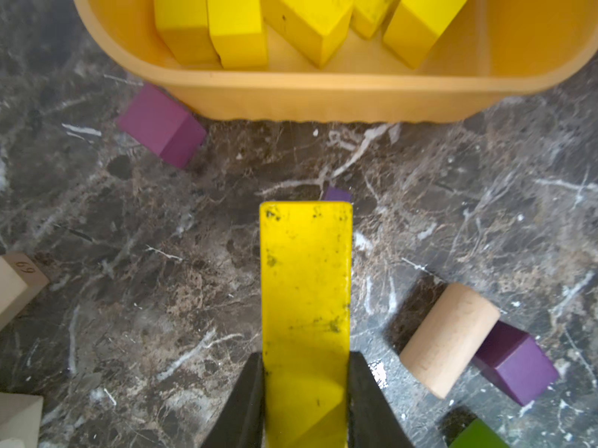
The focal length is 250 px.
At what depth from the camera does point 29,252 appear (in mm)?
170

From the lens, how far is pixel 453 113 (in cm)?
14.5

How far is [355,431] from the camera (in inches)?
2.99

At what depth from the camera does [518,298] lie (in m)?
0.17

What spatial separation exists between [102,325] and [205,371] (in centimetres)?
7.4

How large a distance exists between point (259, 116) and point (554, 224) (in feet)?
0.71

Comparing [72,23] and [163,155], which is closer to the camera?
[163,155]

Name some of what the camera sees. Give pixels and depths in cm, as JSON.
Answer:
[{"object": "orange-yellow tub", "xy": [337, 96], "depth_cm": 11.7}, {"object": "scuffed yellow building block", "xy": [305, 280], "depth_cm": 8.1}]

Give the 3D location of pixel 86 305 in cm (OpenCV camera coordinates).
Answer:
(-14.0, 5.0, 17.0)

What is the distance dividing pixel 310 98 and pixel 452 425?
0.712ft

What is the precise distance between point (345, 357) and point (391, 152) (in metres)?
0.14

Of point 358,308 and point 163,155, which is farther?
point 358,308

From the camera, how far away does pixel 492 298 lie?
0.17 meters

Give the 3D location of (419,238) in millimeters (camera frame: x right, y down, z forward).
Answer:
(84, 10, 173)

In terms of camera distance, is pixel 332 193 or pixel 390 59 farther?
pixel 390 59

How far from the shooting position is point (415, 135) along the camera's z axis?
0.17 metres

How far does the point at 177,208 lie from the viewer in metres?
0.17

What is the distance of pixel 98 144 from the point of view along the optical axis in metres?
0.17
